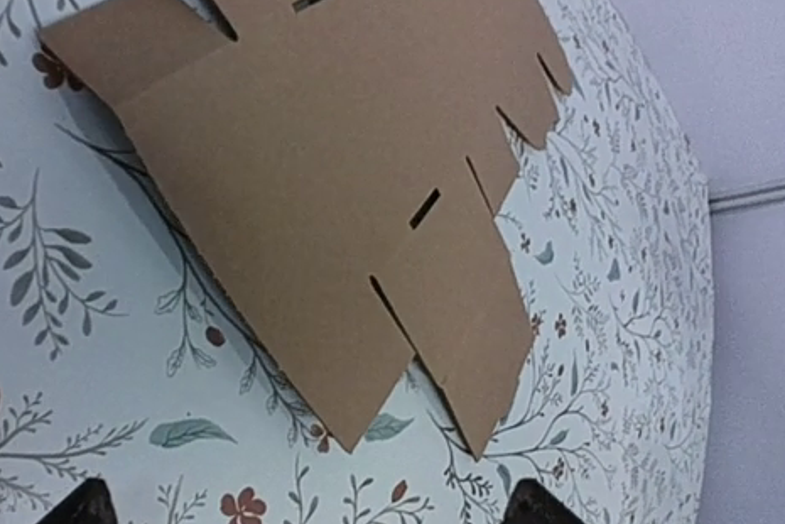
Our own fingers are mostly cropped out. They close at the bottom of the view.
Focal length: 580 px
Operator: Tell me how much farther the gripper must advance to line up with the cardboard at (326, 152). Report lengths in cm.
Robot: 14.9 centimetres
